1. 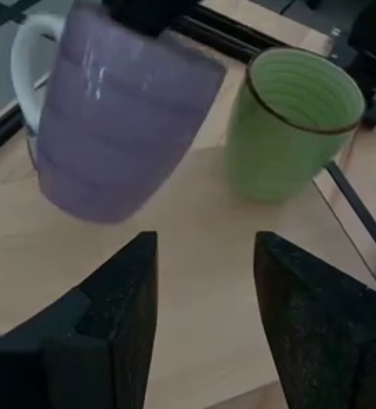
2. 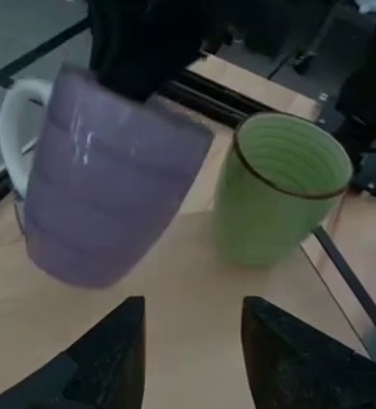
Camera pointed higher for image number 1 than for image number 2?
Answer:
no
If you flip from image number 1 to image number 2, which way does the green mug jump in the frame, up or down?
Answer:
down
